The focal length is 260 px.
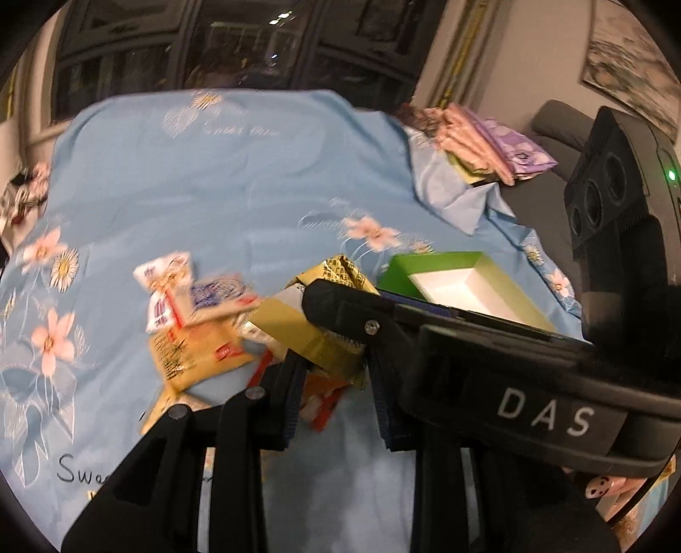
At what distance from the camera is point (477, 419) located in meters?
0.034

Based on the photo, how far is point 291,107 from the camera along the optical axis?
507 millimetres

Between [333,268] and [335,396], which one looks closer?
[333,268]

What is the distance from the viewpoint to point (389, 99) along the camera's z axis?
1259mm

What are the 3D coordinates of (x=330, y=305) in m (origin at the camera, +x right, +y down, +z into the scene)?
(-0.004, 0.009, 0.092)

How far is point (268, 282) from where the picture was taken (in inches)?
12.34

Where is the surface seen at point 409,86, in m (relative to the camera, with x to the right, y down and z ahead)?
(0.392, -1.101, 1.164)

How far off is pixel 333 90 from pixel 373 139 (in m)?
0.807

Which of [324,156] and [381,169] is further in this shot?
[381,169]

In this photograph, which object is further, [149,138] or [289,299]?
[149,138]

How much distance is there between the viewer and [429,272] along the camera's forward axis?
35.2 cm

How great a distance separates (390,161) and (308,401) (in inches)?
23.65

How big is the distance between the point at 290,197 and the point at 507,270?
53.0 cm

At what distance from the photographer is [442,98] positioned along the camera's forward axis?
102.7 centimetres

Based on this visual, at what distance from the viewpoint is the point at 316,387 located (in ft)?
0.673

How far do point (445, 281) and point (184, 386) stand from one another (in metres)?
0.372

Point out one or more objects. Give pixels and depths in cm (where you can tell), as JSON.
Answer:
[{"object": "white-and-blue packet", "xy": [213, 298], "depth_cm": 22.6}, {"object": "yellow-and-red packet", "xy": [324, 396], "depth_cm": 21.4}, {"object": "grey chair", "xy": [549, 123]}, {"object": "blue floral cloth", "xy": [221, 192], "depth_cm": 43.7}, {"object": "green box", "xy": [426, 264], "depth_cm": 33.7}, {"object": "tan packet", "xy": [192, 353], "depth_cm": 18.3}]

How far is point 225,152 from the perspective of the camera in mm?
454
